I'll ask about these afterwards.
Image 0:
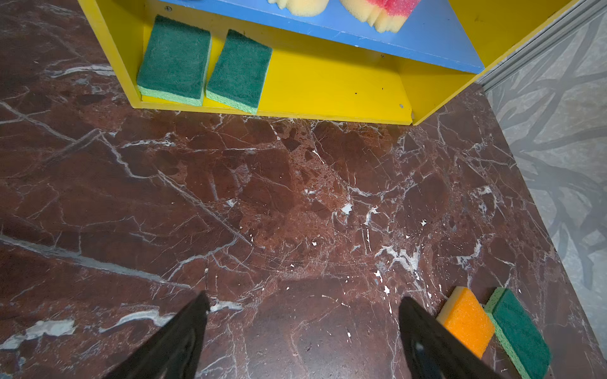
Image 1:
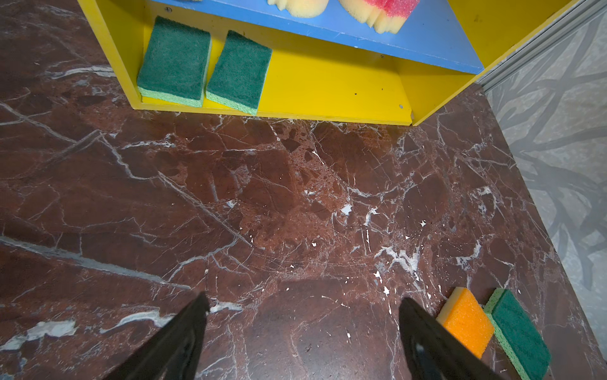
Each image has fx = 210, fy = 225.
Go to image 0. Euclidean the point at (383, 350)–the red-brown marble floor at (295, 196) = 22.4 cm
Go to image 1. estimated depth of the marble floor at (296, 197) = 31.3 cm
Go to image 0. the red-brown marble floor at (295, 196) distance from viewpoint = 31.2 cm
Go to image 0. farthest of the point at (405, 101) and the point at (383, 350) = The point at (405, 101)
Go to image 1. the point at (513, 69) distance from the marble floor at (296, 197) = 79.0 cm
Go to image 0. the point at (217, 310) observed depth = 23.3 cm
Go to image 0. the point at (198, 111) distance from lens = 29.9 cm
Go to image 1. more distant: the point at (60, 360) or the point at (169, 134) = The point at (169, 134)
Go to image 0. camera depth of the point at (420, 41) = 29.2 cm
